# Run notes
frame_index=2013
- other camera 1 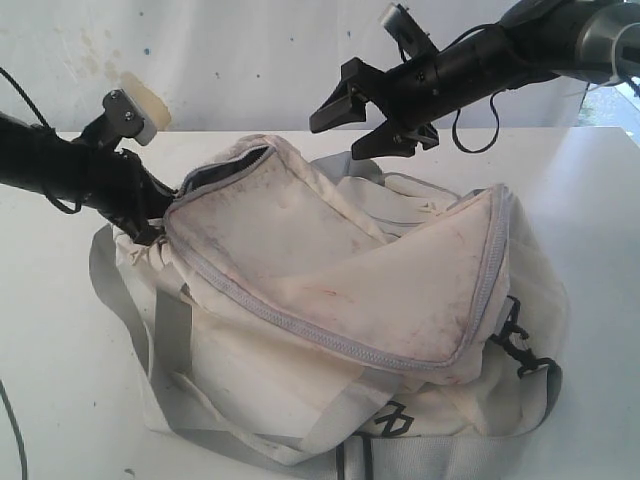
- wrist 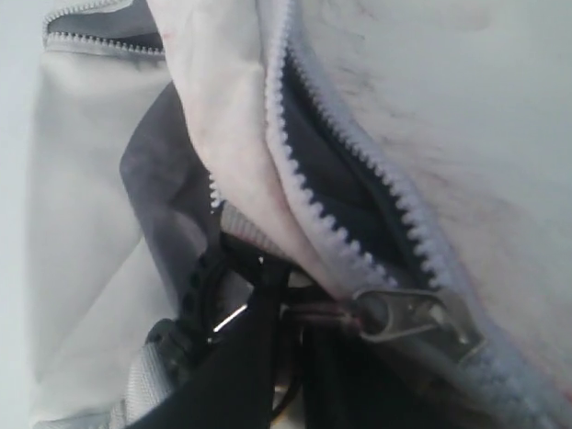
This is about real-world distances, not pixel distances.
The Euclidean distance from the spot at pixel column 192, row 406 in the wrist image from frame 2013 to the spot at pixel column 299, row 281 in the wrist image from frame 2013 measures 4.8 cm.
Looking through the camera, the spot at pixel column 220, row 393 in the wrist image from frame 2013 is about 7.1 cm away.
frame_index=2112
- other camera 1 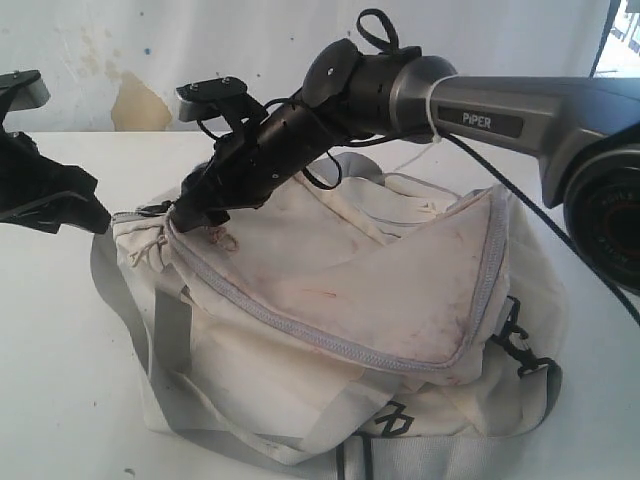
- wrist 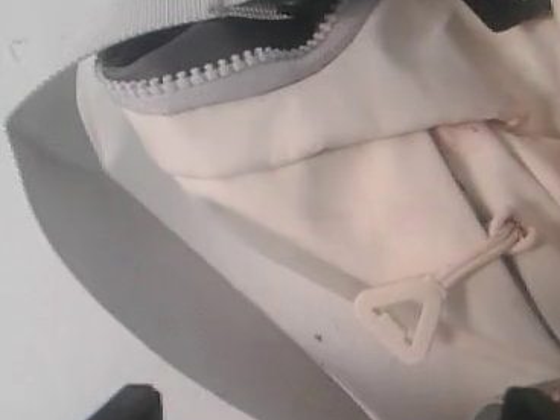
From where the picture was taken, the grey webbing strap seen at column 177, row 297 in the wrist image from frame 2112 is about 25.5 cm away.
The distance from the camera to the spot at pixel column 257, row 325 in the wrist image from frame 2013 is 9.3 cm.
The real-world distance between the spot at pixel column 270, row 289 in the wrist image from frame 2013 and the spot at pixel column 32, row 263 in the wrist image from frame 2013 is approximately 17.1 cm.
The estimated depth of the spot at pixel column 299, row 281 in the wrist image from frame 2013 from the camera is 11.0 cm.
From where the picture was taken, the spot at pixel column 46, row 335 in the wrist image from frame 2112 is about 25.9 cm away.
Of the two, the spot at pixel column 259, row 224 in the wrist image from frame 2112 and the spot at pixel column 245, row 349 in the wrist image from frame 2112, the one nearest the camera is the spot at pixel column 259, row 224 in the wrist image from frame 2112.
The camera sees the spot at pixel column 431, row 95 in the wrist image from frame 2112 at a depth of 19.2 cm.
